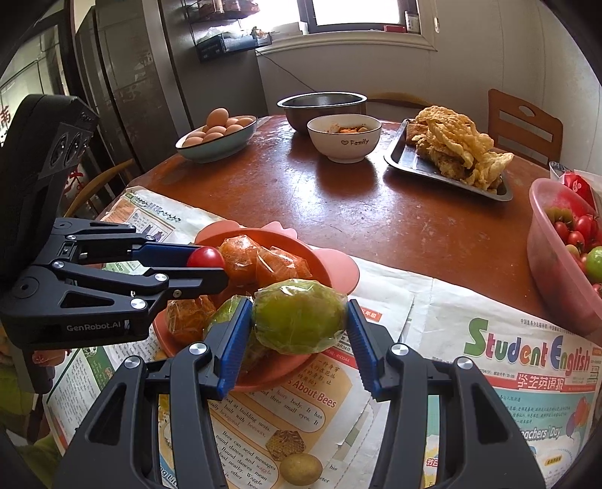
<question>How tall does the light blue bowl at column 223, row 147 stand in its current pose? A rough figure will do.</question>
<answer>5 cm</answer>
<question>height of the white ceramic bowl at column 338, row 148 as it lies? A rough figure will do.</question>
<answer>6 cm</answer>
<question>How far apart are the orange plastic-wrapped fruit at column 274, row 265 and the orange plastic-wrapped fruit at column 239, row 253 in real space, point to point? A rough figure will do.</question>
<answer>3 cm</answer>
